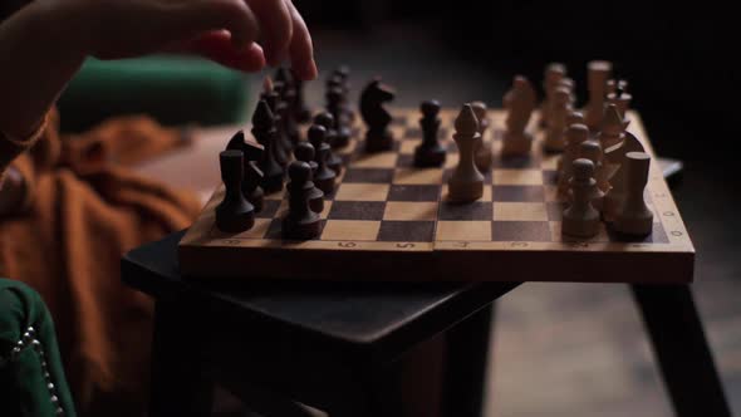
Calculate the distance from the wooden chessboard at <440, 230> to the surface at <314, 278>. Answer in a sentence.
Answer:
The surface at <314, 278> lies at a distance from the wooden chessboard at <440, 230> of about 3.2 in.
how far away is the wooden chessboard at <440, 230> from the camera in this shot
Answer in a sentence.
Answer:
The camera depth at the wooden chessboard at <440, 230> is 31.2 in.
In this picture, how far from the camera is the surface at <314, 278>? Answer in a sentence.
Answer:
Looking through the camera, the surface at <314, 278> is about 30.6 in away.
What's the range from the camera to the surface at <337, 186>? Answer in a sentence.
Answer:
The z-distance from the camera to the surface at <337, 186> is 34.3 in.
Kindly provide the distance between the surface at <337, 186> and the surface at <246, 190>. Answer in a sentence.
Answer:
Taking depth into account, the surface at <337, 186> and the surface at <246, 190> are 2.8 in apart.
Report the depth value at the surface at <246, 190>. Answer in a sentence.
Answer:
From where the picture was taken, the surface at <246, 190> is about 32.5 in away.
